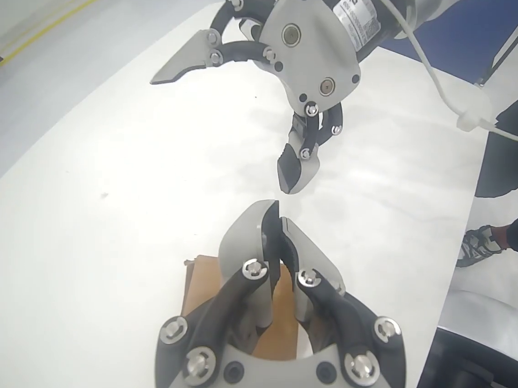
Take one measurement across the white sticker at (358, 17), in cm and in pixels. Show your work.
Actual span ~ 2.1 cm
Edges: (343, 26), (375, 8)
Span in the image = sqrt((375 - 343)**2 + (26 - 8)**2) = 37 px
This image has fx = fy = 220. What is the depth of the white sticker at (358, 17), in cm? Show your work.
Distance = focal length * actual span / span in the image = 220 * 2.1 / 37 = 12.5 cm
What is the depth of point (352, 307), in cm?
7.7
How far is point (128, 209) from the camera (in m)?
0.267
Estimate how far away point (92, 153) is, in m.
0.298
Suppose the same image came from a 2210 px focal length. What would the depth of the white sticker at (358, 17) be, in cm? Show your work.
Distance = focal length * actual span / span in the image = 2210 * 2.1 / 37 = 125.4 cm
